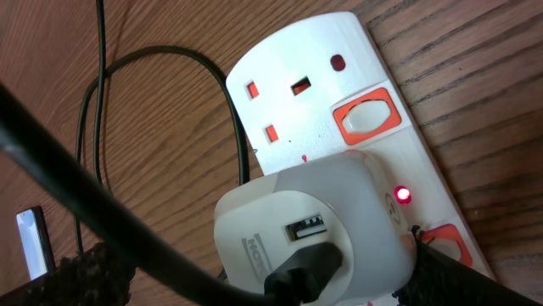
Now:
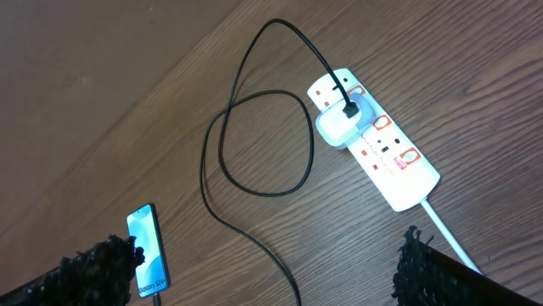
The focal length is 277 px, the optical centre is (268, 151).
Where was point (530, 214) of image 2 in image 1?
out of view
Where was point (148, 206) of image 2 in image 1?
[30, 212]
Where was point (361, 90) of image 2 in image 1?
[386, 111]
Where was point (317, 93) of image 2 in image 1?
[251, 90]
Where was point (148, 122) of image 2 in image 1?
[17, 70]
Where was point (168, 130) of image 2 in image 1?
[41, 92]
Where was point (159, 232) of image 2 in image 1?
[52, 249]
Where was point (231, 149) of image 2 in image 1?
[116, 158]
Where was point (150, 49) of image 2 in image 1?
out of view
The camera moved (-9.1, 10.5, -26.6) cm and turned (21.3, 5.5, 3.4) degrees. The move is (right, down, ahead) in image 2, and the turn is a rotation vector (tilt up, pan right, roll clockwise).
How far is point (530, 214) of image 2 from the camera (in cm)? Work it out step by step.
Match in image 1: out of view, so can't triangulate
Depth by eye ≈ 28.7 cm
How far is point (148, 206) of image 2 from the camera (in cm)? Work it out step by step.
Match in image 1: (30, 212)
Lens distortion: small
Without the rotation = (30, 212) rotated by (-21.3, -5.5, -3.4) degrees = (-68, 372)
Shift in x = -68 - 148 = -216 px
Pixels from centre = -68 - 268 = -336 px
Depth = (focal length × move right - pixels from centre × move ahead) / shift = (277 × (-9.1) - (-336) × (-26.6)) / (-216) = (-2520.7 - 8937.6) / (-216) = -11458.3 / (-216) = 53.0 cm
